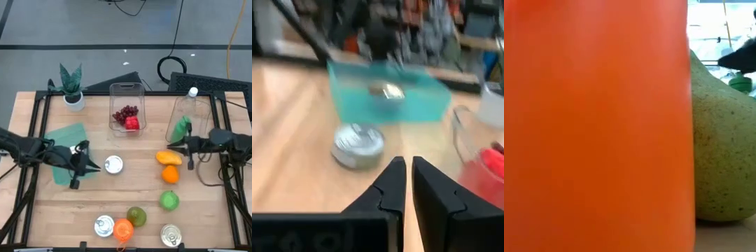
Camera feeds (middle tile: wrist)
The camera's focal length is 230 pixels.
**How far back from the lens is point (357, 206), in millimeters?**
61 millimeters

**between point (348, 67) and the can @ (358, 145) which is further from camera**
Point (348, 67)

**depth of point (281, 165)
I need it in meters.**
0.340 meters

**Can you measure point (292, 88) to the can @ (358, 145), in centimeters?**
29.2 centimeters

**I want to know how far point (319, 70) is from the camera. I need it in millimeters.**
674 millimeters

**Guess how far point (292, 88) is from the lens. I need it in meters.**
0.551 meters

